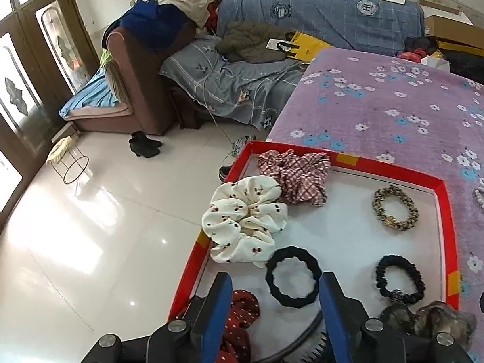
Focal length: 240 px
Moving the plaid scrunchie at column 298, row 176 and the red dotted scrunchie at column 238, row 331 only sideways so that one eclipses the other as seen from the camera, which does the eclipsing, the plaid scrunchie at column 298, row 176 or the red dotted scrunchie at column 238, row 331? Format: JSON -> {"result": "the red dotted scrunchie"}
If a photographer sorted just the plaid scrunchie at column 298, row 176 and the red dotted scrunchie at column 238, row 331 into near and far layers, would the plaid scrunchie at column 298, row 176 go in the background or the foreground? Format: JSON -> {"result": "the background"}
